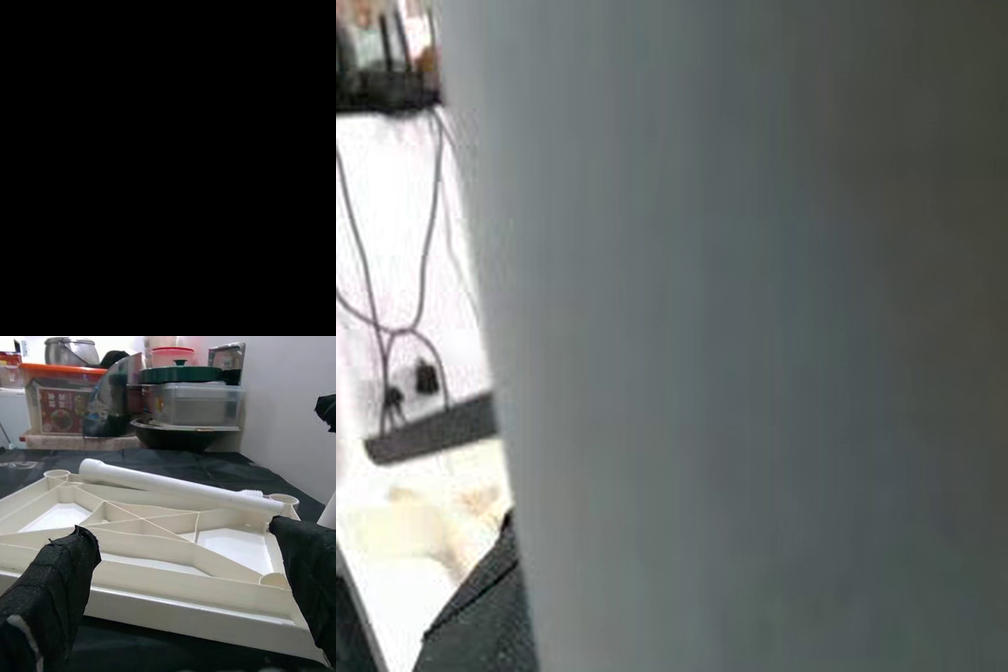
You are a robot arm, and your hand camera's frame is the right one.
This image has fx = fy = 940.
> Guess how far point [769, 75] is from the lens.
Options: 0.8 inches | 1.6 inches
1.6 inches
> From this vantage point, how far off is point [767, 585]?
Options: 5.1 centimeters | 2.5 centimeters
5.1 centimeters
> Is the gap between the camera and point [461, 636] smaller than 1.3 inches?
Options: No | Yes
No
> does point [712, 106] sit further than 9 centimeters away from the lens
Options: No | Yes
No
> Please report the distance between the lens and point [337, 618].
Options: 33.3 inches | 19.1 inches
19.1 inches
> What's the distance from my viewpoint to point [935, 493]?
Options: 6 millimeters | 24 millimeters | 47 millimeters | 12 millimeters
47 millimeters
